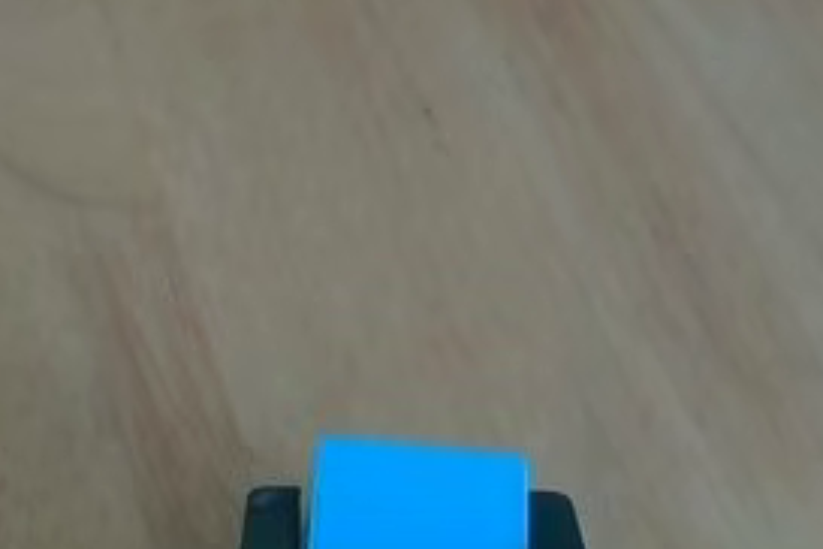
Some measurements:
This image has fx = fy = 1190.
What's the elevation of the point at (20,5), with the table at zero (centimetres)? 0.0 centimetres
